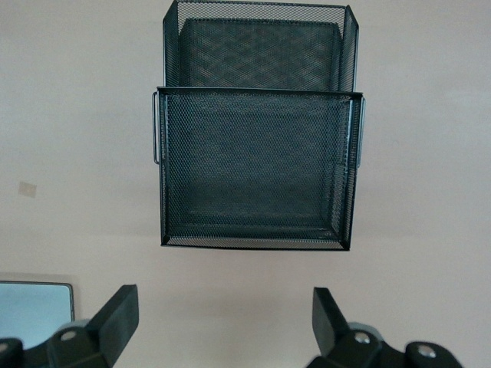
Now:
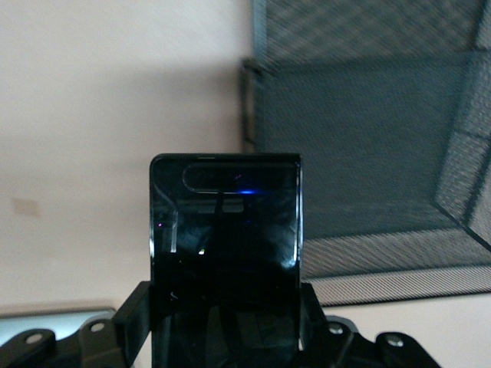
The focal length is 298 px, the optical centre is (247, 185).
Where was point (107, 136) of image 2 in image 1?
[91, 144]
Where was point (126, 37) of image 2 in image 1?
[113, 86]
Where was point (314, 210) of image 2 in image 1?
[229, 213]
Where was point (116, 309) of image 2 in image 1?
[72, 286]
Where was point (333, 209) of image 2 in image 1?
[244, 214]
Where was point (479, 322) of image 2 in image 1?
hidden
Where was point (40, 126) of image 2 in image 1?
[51, 134]
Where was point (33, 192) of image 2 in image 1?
[35, 178]
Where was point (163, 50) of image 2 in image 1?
[134, 94]
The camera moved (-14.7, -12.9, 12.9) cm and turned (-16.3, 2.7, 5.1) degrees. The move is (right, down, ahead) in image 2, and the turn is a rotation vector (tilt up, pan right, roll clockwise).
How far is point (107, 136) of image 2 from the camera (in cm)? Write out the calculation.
Same point in image 1: (91, 144)
Lens distortion: small
With the camera's turn undone = (91, 144) rotated by (16.3, -2.7, -5.1) degrees = (52, 66)
Parallax in y = 66 - 136 = -70 px
Pixels from centre = 66 - 185 = -119 px
Depth = (focal length * move down - pixels from centre * move ahead) / parallax = (298 * (-12.9) - (-119) * 12.9) / (-70) = (-3844.2 - (-1535.1)) / (-70) = -2309.1 / (-70) = 33.0 cm
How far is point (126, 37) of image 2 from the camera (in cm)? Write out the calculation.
Same point in image 1: (113, 86)
Lens distortion: small
With the camera's turn undone = (113, 86) rotated by (16.3, -2.7, -5.1) degrees = (60, -9)
Parallax in x = 60 - 126 = -66 px
Pixels from centre = 60 - 247 = -187 px
Depth = (focal length * move right - pixels from centre * move ahead) / parallax = (298 * (-14.7) - (-187) * 12.9) / (-66) = (-4380.6 - (-2412.3)) / (-66) = -1968.3 / (-66) = 29.8 cm
